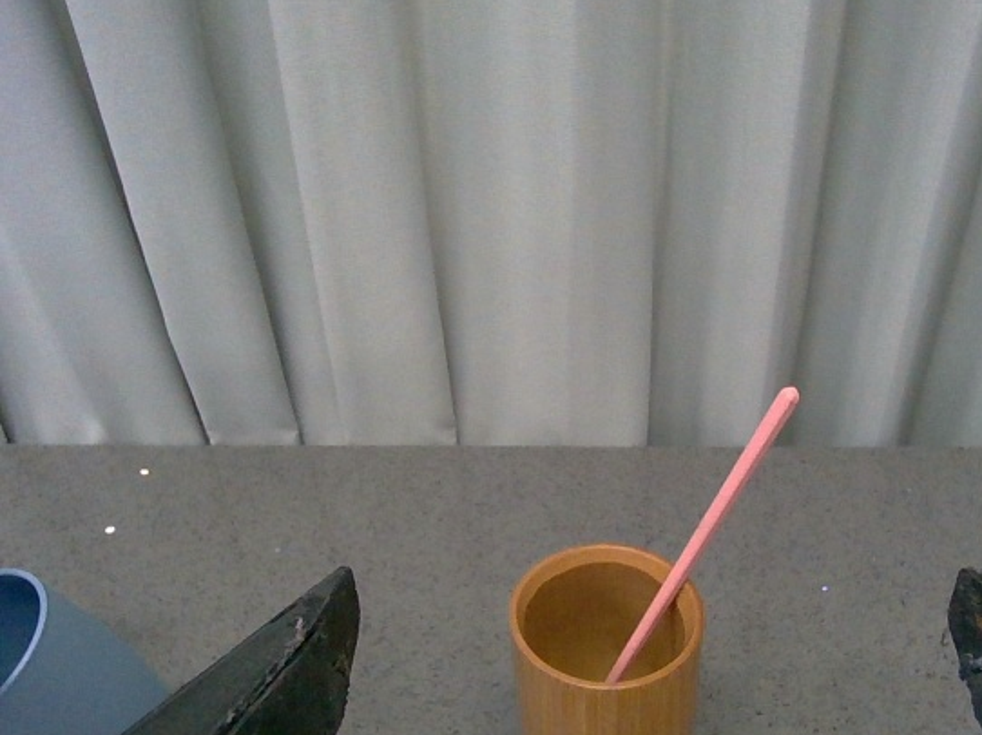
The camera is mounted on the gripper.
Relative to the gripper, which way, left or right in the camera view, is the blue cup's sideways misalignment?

left

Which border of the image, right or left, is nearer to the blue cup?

left

